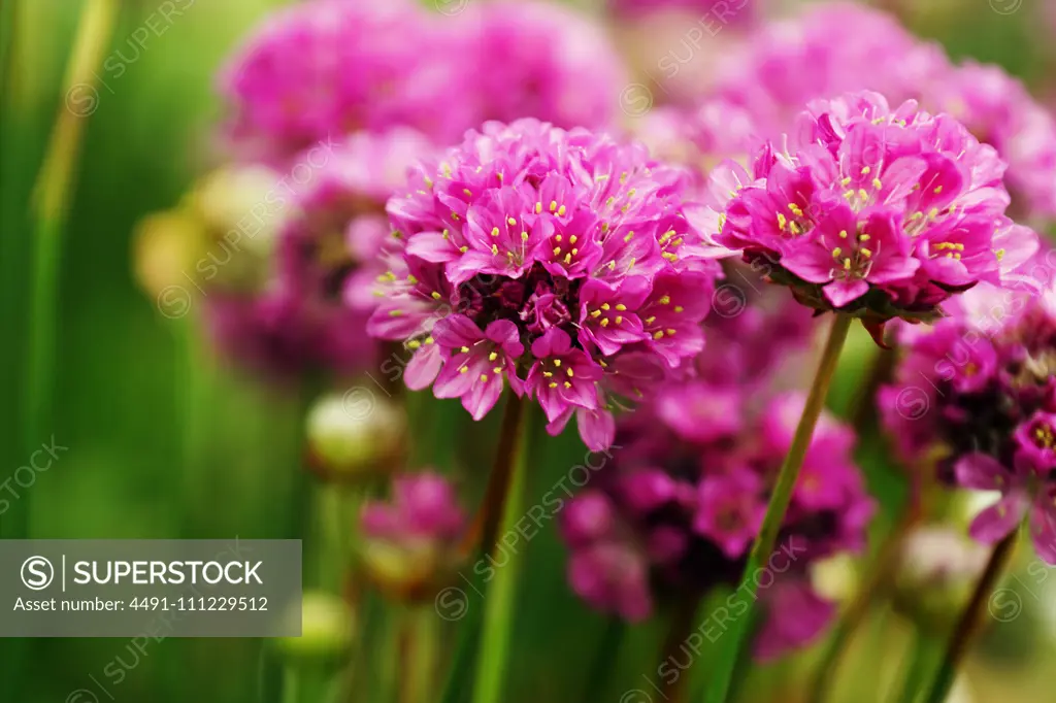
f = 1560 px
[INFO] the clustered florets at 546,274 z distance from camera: 11 cm.
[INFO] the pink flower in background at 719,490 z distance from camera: 13 cm.
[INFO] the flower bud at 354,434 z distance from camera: 14 cm.
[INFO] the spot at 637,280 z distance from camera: 11 cm.
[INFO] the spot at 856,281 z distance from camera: 11 cm.
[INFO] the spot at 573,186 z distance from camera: 11 cm.
